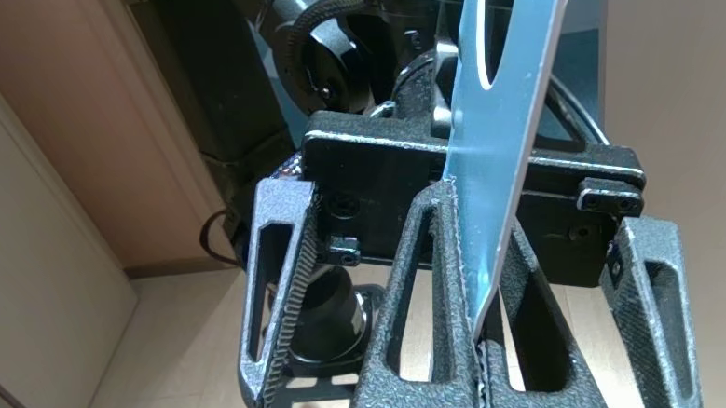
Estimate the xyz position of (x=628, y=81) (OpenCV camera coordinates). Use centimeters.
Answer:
(42.5, -19.6, 94.8)

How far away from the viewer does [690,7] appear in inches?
26.01

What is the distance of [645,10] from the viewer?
2.669 ft

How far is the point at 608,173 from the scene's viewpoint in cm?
19.4

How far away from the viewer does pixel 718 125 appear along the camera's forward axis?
63.1 cm

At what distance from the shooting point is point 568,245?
0.20m

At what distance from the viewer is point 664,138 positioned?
2.696 ft

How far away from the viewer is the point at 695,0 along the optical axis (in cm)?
64.0

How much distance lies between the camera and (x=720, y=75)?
23.96 inches

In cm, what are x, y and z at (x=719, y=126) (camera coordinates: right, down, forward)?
(38.6, -8.4, 63.2)

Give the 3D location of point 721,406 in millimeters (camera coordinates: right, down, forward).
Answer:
(474, 268, 750)

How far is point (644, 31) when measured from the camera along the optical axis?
82.7 centimetres
